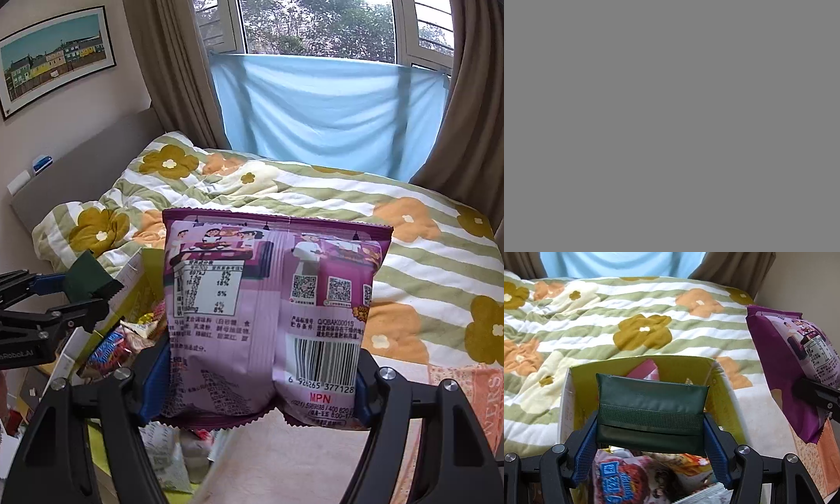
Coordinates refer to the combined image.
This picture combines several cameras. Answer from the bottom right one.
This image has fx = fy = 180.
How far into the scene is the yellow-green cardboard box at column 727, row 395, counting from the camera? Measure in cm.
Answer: 26.3
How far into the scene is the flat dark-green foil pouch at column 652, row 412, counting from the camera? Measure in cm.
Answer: 10.8
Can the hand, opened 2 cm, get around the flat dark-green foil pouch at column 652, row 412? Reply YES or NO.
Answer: NO.
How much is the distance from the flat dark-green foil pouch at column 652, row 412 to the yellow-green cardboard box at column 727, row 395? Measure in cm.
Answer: 19.7
